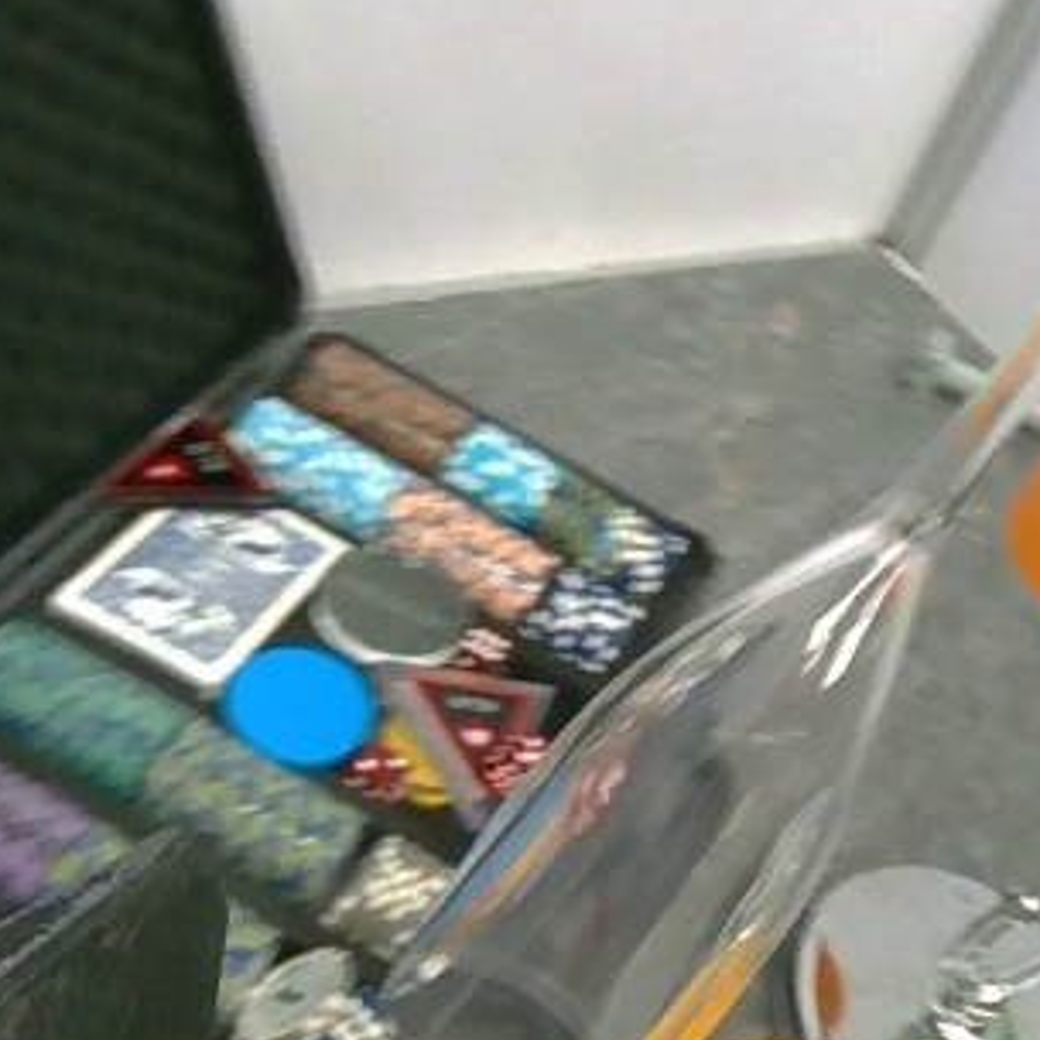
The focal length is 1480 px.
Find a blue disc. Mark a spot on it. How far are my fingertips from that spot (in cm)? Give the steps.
Where the fingertips would meet: pixel (667, 868), depth ≈ 14.9 cm
Blue disc: pixel (295, 703), depth ≈ 51.7 cm
Forward = object depth − fingertip depth = 51.7 − 14.9 = 36.8 cm
Right of the fingertips ≈ -13.5 cm
Down from the fingertips ≈ -1.2 cm
Straight-line distance = √(forward² + right² + down²) = √(36.8² + (-13.5)² + (-1.2)²) = 39.2 cm
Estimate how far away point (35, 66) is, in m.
0.516
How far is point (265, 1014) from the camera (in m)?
0.446
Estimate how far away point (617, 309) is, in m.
0.847
